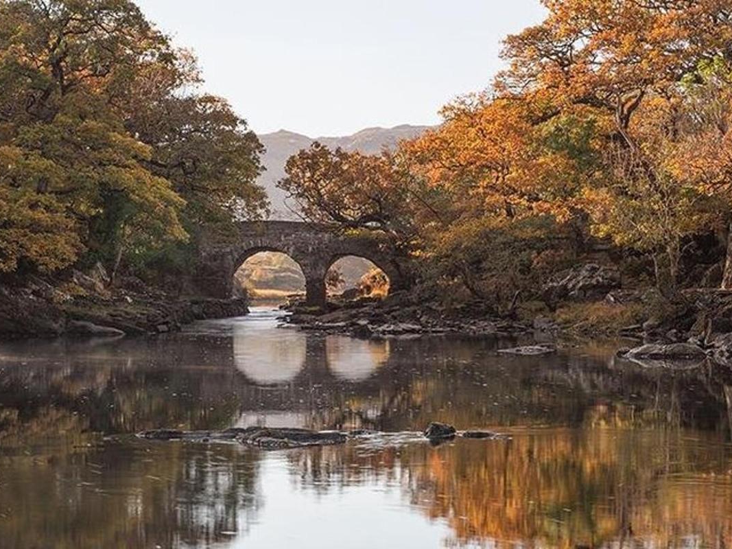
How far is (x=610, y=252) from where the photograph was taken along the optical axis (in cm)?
6531

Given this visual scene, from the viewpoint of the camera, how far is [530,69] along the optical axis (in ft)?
188

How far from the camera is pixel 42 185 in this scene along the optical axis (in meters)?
58.0

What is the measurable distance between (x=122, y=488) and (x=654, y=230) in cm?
3776

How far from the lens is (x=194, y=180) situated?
7664 centimetres

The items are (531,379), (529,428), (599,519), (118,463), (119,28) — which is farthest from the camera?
(119,28)

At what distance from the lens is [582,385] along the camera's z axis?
3312cm

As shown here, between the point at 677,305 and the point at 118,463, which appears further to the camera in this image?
the point at 677,305

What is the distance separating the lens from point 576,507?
16.4m

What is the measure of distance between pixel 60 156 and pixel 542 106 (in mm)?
24129

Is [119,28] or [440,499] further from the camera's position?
[119,28]

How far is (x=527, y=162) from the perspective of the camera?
2487 inches

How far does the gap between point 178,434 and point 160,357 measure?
68.8 feet

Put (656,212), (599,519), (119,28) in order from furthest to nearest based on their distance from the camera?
(119,28) > (656,212) > (599,519)

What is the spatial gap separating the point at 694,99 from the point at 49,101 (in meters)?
32.6

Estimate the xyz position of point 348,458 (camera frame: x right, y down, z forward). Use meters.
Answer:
(-0.30, 3.22, 20.59)

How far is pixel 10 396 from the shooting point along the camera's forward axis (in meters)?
29.5

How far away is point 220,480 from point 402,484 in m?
2.83

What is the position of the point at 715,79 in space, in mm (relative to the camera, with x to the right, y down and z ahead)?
(13794, -7668, 46311)

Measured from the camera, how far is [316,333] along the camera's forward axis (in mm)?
63426

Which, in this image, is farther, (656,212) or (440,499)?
(656,212)

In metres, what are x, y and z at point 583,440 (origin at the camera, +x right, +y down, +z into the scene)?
(4.21, 3.22, 22.71)

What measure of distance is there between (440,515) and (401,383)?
18.3 meters
